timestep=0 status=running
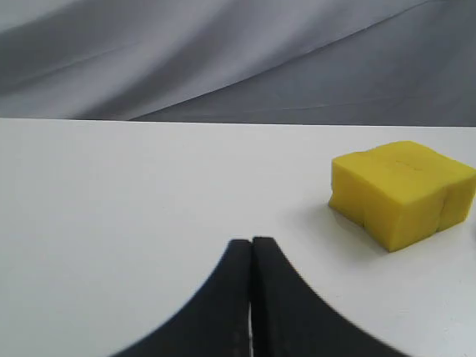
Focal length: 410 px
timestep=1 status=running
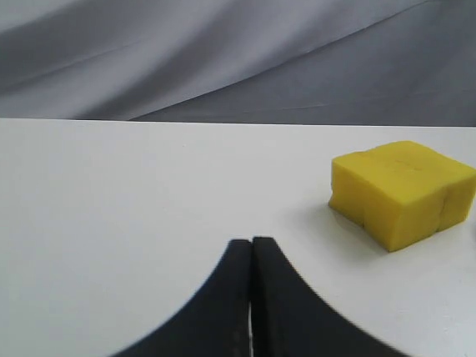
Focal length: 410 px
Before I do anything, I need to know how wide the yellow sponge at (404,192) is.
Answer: 15.3 cm.
